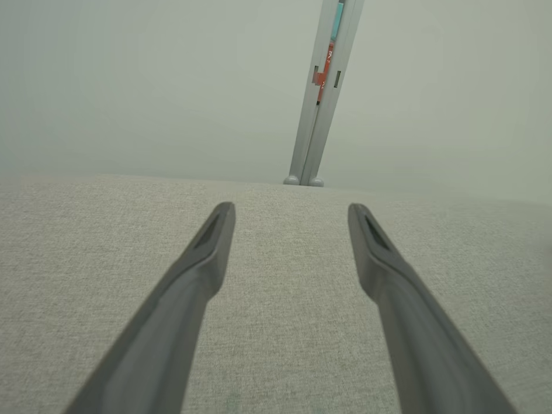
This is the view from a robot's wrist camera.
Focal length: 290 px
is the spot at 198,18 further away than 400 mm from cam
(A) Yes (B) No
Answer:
(A)
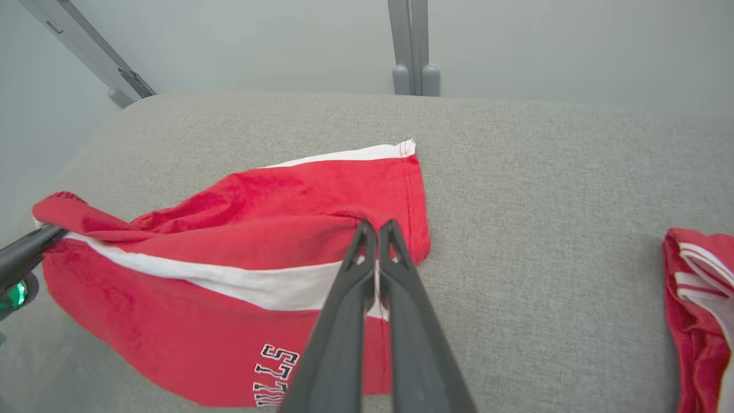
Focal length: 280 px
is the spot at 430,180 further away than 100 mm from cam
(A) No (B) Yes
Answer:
(B)
